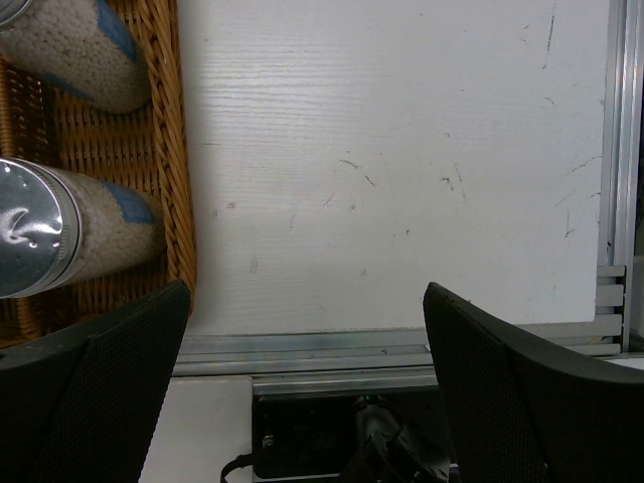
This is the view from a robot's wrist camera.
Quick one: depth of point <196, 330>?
Roughly 32.3 cm from the viewpoint.
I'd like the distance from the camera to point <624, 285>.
Point <624, 285> sits about 37.9 cm away.
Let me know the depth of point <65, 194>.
16.5 cm or so.
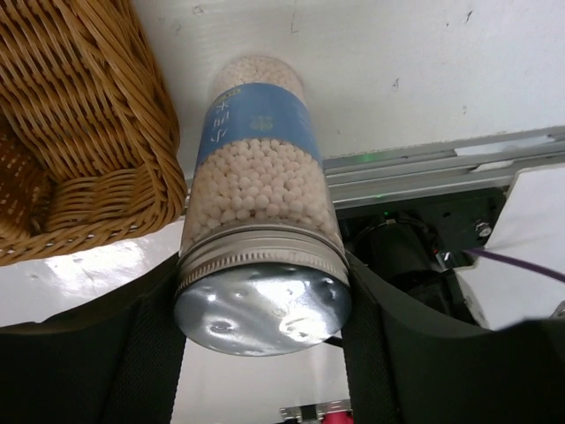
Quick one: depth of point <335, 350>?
Roughly 48.3 cm from the viewpoint.
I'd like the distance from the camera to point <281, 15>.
Point <281, 15> sits about 18.2 cm away.
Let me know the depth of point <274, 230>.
10.3 cm or so.
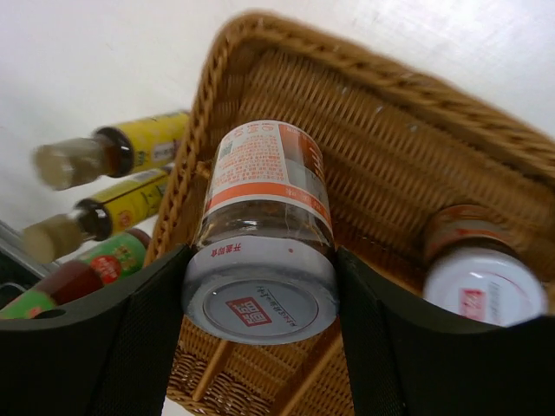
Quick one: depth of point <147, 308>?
Roughly 9.7 cm from the viewpoint.
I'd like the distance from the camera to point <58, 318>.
Point <58, 318> sits about 6.9 cm away.
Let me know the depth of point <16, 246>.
47.5 cm or so.
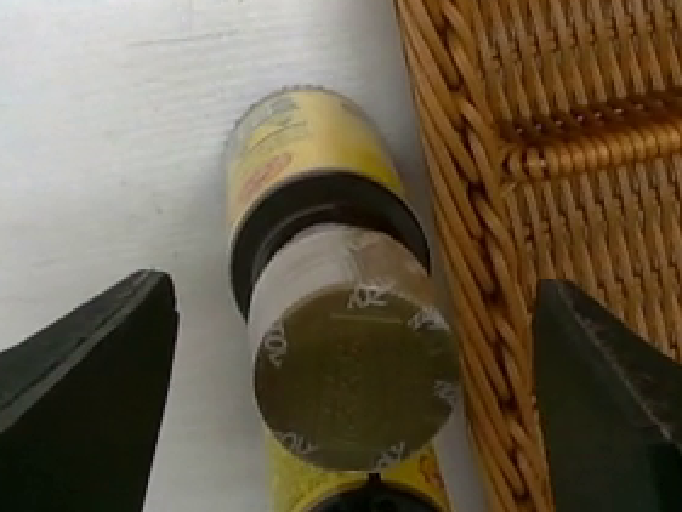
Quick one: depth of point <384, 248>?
Roughly 13.9 cm from the viewpoint.
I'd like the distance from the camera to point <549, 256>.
Point <549, 256> sits about 28.0 cm away.
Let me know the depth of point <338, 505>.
18.8 cm or so.
